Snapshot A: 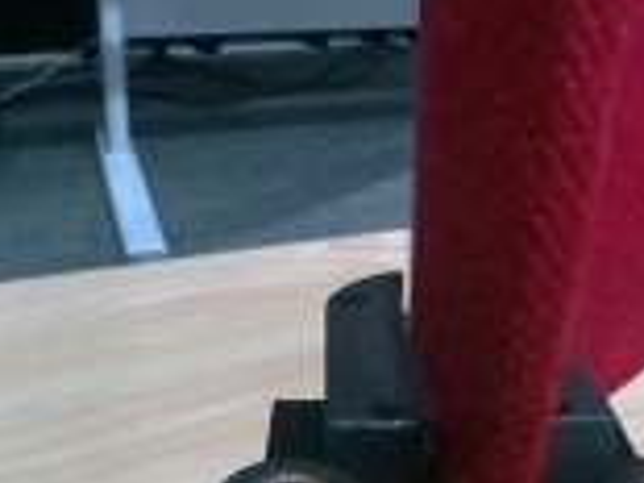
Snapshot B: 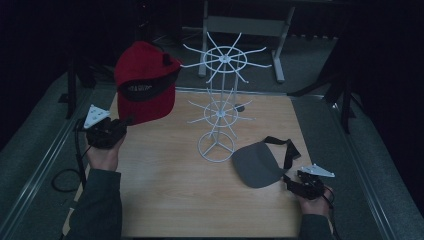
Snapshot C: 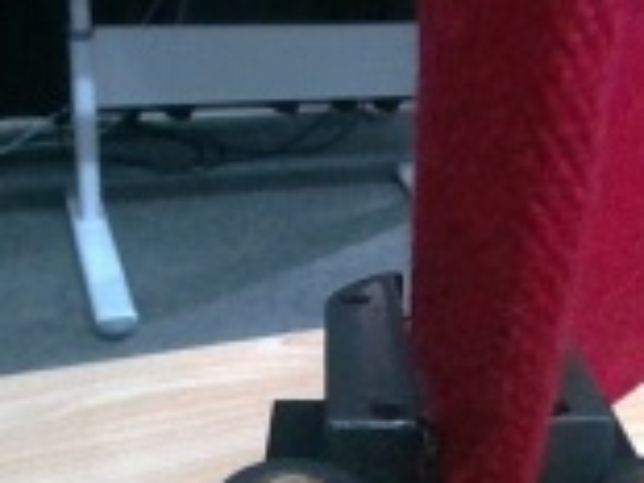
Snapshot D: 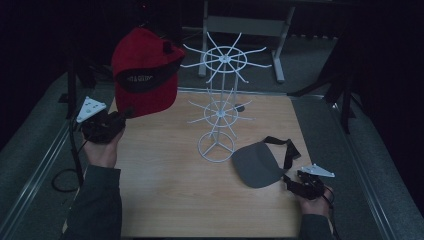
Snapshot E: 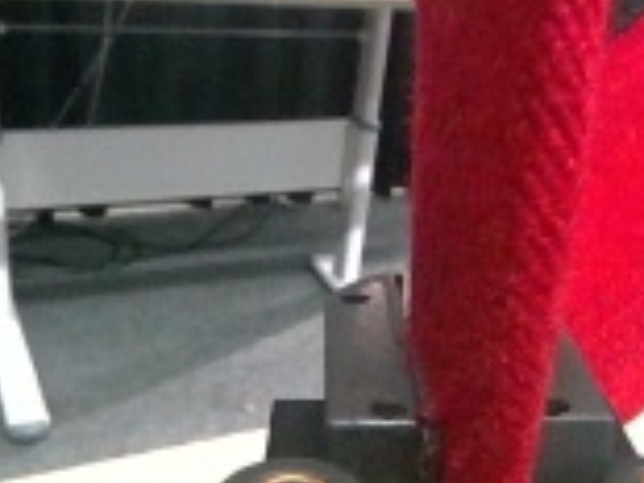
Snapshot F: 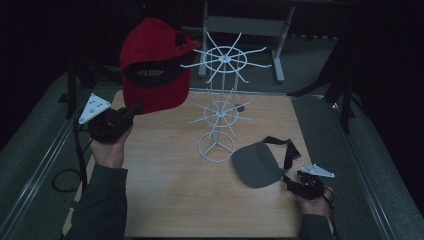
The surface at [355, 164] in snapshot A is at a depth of 184 cm.
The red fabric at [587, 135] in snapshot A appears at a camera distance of 6 cm.
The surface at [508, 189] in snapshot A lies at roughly 7 cm from the camera.
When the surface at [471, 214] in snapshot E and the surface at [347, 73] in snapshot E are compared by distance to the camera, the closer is the surface at [471, 214] in snapshot E.
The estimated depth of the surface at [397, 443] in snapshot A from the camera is 8 cm.
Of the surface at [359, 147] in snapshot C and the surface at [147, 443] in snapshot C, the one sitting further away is the surface at [359, 147] in snapshot C.
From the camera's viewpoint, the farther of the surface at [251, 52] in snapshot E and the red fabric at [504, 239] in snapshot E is the surface at [251, 52] in snapshot E.
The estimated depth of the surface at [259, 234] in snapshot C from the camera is 183 cm.
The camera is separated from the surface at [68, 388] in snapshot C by 47 cm.
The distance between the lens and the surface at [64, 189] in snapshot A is 167 cm.
